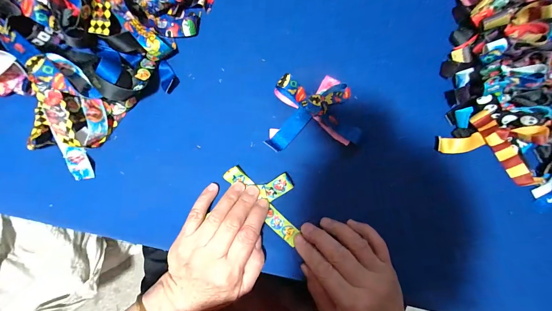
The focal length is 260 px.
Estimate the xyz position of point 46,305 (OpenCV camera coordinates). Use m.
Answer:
(-0.632, 0.412, 0.711)

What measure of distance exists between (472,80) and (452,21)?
88 mm

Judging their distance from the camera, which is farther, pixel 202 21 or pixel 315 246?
pixel 202 21

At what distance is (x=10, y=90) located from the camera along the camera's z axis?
0.974 feet

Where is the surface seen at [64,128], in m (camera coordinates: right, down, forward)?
(-0.231, -0.029, 0.283)

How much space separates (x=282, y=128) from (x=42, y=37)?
28.0 cm

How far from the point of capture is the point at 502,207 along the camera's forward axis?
406 mm

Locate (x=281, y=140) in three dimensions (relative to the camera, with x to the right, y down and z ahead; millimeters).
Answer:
(6, -18, 315)

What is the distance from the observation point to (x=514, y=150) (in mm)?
339

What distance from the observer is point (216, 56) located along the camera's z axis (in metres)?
0.33

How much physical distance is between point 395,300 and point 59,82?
0.44 m

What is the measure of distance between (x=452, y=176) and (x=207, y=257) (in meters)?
0.41

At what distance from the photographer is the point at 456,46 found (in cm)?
35.7

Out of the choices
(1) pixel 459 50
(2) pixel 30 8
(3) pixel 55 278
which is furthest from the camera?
(3) pixel 55 278

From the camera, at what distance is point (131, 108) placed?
12.36 inches

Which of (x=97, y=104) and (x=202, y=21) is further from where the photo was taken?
(x=202, y=21)

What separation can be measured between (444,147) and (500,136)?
0.07 m

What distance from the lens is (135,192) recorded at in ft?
1.02

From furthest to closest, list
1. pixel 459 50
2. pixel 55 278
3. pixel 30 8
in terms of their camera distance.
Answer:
pixel 55 278, pixel 459 50, pixel 30 8

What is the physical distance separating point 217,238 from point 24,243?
0.84m

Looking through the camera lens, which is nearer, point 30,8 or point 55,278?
point 30,8

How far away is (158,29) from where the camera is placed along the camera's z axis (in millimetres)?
318

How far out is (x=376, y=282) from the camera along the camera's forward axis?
0.28 m
